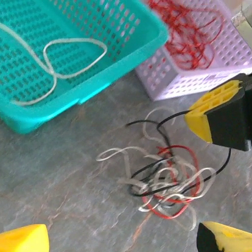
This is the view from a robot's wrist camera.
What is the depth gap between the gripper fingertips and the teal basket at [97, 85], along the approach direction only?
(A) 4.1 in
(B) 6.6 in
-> B
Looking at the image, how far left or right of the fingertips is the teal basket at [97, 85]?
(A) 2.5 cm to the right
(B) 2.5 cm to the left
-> B
